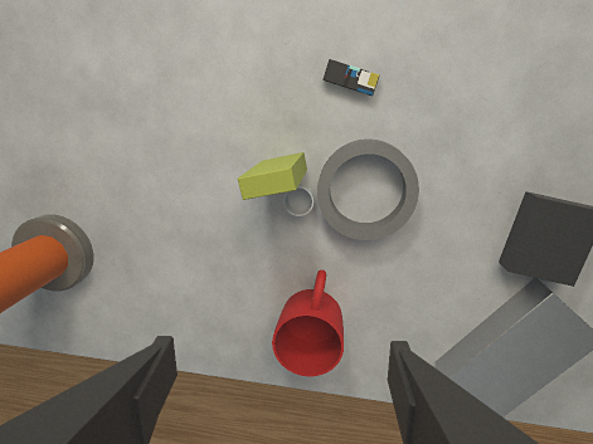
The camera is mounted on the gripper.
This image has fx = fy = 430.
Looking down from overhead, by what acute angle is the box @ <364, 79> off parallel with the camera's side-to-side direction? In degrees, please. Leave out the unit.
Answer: 17
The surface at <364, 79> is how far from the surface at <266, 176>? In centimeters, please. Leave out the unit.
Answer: 15.0
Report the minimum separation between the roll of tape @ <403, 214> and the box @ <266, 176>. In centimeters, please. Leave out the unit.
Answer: 1.4
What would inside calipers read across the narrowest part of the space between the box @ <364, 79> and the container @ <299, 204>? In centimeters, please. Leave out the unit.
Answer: 10.4
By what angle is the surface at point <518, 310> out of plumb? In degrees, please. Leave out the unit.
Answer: 0
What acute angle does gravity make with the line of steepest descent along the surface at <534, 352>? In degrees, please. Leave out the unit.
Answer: 90
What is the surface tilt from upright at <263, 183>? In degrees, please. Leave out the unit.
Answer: 90
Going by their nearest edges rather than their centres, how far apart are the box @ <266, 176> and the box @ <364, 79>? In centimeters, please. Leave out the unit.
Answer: 7.2
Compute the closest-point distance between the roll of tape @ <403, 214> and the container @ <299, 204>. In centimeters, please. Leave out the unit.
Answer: 0.5
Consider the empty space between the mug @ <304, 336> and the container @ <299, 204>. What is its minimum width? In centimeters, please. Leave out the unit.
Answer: 6.0
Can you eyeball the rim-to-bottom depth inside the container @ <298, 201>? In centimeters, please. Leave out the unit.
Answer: 1.6
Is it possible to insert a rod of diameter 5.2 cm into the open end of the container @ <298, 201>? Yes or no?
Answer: no
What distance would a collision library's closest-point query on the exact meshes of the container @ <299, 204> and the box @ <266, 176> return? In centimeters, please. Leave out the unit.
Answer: 1.2
